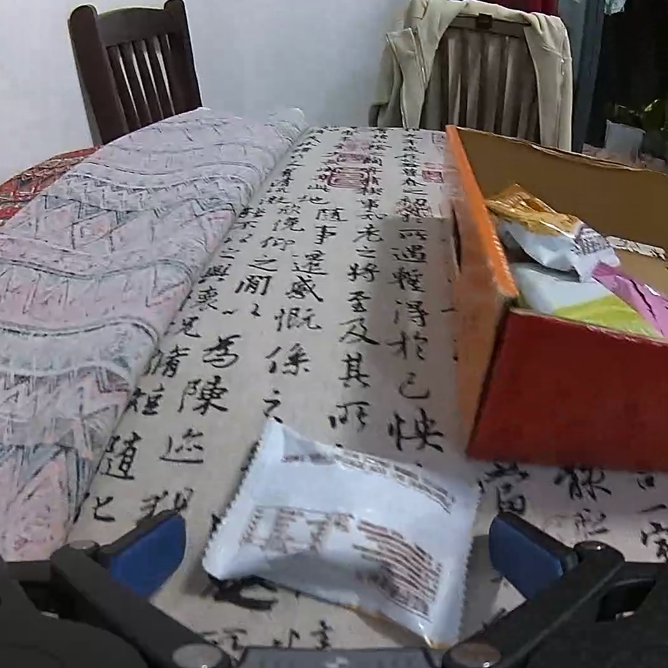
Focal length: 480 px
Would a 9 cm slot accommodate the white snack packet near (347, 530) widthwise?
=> Yes
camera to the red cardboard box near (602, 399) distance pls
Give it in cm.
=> 14.0 cm
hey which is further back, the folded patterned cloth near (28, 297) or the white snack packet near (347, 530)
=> The folded patterned cloth
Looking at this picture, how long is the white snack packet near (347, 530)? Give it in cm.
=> 7.8 cm
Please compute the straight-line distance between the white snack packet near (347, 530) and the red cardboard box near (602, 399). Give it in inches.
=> 3.6 in
